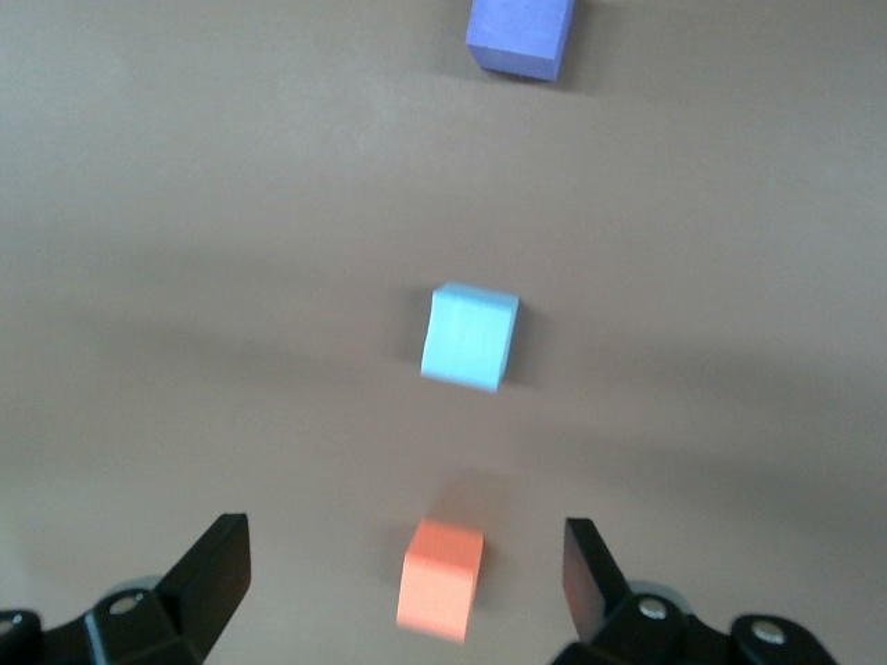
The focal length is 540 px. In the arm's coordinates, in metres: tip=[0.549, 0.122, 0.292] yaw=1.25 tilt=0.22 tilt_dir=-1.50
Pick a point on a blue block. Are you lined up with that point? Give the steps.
Blue block: pixel (473, 319)
Going straight down, the gripper lands at: (496, 353)
Offset right in the image ≈ -0.016 m
Offset up in the image ≈ 0.024 m
Image right, in the arm's axes = (cos(yaw), sin(yaw)) = (cos(1.25), sin(1.25)) = (0.315, 0.949)
Image up, in the arm's axes = (-sin(yaw), cos(yaw)) = (-0.949, 0.315)
Move = offset right · image right + offset up · image up = -0.016 · (0.315, 0.949) + 0.024 · (-0.949, 0.315) = (-0.028, -0.008) m
Goal = tip + move = (0.549, 0.122) + (-0.028, -0.008) = (0.521, 0.114) m
Length of the move = √((-0.028)² + (-0.008)²) = 0.029 m
Lined up (within 0.02 m)? 0.029 ≥ 0.02, so no
